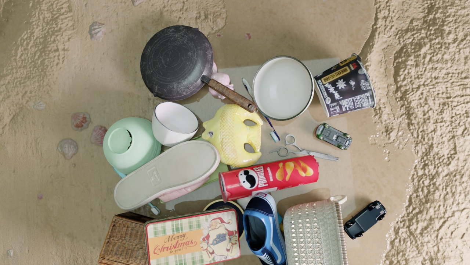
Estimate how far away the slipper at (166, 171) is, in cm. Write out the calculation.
Edge pixels: (114, 193), (219, 153)
Actual size across the line of sight ~ 26.9 cm
Size in pixels = sqrt((219 - 114)**2 + (193 - 153)**2) = 112 px
Focal length ~ 340 px
Depth = focal length * actual size / size in pixels = 340 * 26.9 / 112 = 81.7 cm
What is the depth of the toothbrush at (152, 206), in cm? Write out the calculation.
Edge pixels: (112, 167), (158, 214)
Actual size across the line of sight ~ 17.1 cm
Size in pixels = sqrt((158 - 112)**2 + (214 - 167)**2) = 66 px
Depth = focal length * actual size / size in pixels = 340 * 17.1 / 66 = 88.1 cm
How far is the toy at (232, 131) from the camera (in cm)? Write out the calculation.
Edge pixels: (232, 104), (232, 167)
Actual size across the line of sight ~ 15.6 cm
Size in pixels = 167 - 104 = 63 px
Depth = focal length * actual size / size in pixels = 340 * 15.6 / 63 = 84.2 cm
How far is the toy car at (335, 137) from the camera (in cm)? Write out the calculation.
Edge pixels: (316, 127), (350, 144)
Actual size across the line of sight ~ 9.4 cm
Size in pixels = sqrt((350 - 316)**2 + (144 - 127)**2) = 38 px
Depth = focal length * actual size / size in pixels = 340 * 9.4 / 38 = 84.1 cm
